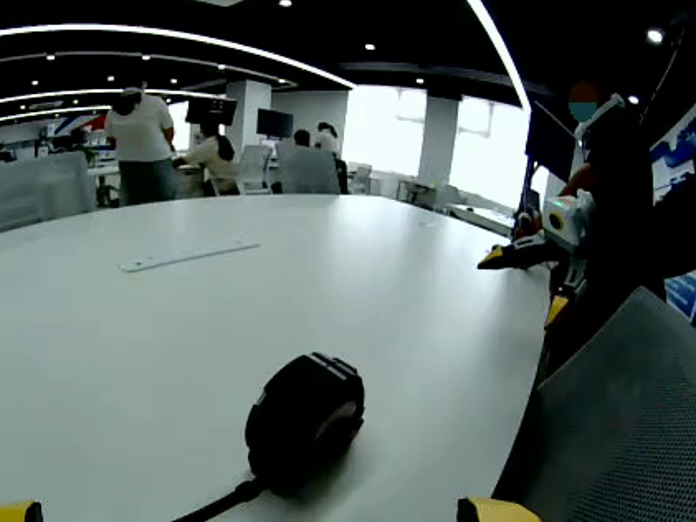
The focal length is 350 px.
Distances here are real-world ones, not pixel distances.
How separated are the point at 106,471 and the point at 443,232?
1.37m

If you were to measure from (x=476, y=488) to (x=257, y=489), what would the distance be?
0.18m

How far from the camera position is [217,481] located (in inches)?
7.56

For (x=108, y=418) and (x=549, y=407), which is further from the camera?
(x=549, y=407)

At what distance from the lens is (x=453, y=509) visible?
0.21 meters

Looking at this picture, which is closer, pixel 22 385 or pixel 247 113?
pixel 22 385

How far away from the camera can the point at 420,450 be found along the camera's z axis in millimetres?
265

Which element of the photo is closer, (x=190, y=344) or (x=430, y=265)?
(x=190, y=344)

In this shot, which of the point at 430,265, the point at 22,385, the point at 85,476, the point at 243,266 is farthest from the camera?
the point at 430,265

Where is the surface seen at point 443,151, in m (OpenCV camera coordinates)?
(1.766, -1.994, 5.939)

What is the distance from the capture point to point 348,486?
215 mm

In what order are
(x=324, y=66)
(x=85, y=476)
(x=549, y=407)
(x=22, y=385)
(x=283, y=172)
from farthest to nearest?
1. (x=324, y=66)
2. (x=283, y=172)
3. (x=549, y=407)
4. (x=22, y=385)
5. (x=85, y=476)

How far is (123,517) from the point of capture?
140mm

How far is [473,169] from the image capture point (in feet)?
18.71

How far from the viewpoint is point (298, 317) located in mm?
453

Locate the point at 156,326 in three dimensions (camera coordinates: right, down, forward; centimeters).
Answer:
(-22.5, 7.2, 36.4)

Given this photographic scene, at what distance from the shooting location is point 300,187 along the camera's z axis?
5.898ft

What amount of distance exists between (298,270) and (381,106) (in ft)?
22.17

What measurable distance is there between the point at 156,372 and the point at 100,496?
149 millimetres

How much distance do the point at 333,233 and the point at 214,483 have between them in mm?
803

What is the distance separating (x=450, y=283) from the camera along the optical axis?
73.8 centimetres

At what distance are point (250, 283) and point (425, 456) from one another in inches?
14.87

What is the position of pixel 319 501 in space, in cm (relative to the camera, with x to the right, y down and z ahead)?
(-1.2, 16.1, 19.8)
